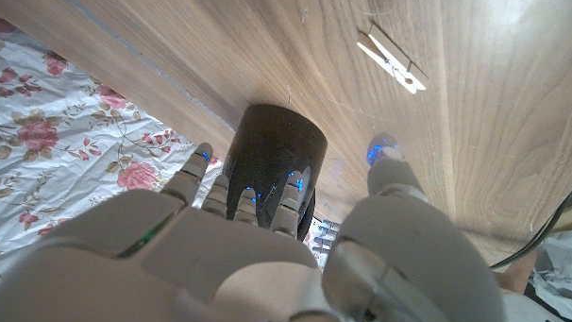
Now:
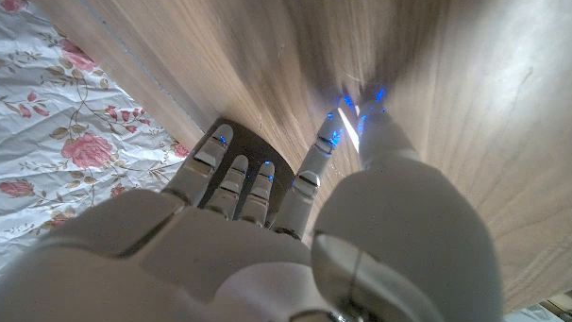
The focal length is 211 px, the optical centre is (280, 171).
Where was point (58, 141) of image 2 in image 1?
[113, 173]
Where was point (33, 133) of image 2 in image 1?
[93, 172]
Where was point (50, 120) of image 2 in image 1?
[103, 157]
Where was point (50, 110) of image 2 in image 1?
[101, 149]
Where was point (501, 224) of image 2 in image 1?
[527, 101]
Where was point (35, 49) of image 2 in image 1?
[80, 101]
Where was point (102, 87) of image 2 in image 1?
[136, 119]
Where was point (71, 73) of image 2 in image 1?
[110, 113]
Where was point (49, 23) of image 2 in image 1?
[86, 75]
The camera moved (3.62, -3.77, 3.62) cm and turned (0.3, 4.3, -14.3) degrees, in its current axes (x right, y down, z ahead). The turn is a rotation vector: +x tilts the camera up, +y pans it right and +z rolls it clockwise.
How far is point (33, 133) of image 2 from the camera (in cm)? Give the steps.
Match in image 1: (93, 172)
Lens distortion: small
With the camera's turn undone = (93, 172) rotated by (-0.3, -4.3, 14.3) degrees = (69, 122)
Disparity in x = 69 - 33 = 36 px
Pixels from centre = 69 - 280 = -211 px
Depth = (focal length * move right - pixels from centre * move ahead) / disparity = (211 * 3.62 - (-211) * 3.62) / 36 = (763.82 - (-763.82)) / 36 = 1527.64 / 36 = 42.4 cm
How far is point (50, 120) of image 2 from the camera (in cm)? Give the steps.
Match in image 1: (103, 157)
Lens distortion: small
With the camera's turn undone = (103, 157) rotated by (-0.3, -4.3, 14.3) degrees = (84, 109)
Disparity in x = 84 - 50 = 34 px
Pixels from centre = 84 - 280 = -196 px
Depth = (focal length * move right - pixels from centre * move ahead) / disparity = (211 * 3.62 - (-196) * 3.62) / 34 = (763.82 - (-709.52)) / 34 = 1473.34 / 34 = 43.3 cm
